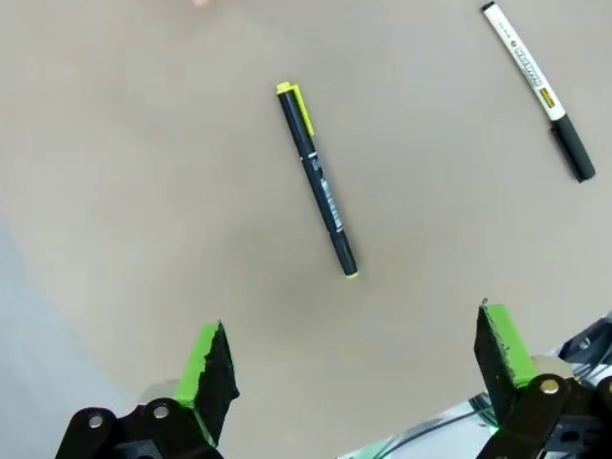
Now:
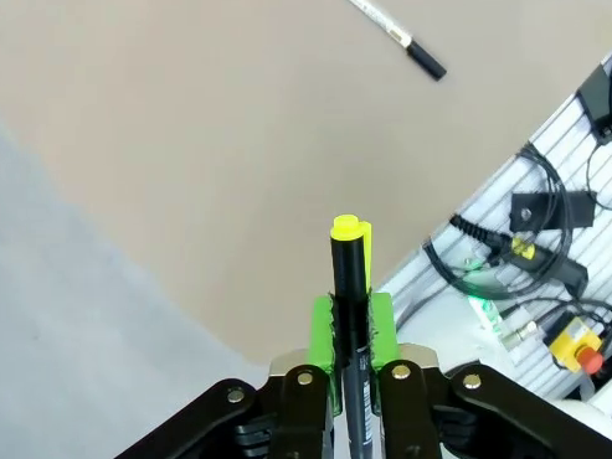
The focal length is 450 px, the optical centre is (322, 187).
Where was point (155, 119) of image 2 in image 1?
[137, 128]
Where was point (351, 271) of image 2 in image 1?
moved
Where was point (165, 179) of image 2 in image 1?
[134, 223]
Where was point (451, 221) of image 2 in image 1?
hidden
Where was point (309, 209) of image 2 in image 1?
[344, 321]
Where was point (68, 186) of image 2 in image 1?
out of view
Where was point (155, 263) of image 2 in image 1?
[99, 332]
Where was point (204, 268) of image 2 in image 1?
[167, 359]
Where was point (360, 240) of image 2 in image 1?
moved
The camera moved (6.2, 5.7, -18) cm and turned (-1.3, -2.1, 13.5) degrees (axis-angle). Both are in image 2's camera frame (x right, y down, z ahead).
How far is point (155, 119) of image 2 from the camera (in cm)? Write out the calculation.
In image 1: (137, 128)
Lens distortion: too large to triangulate
Depth ≈ 47.0 cm
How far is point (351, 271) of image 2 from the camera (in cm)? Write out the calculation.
In image 1: it moved, so can't triangulate
Depth ≈ 13.6 cm
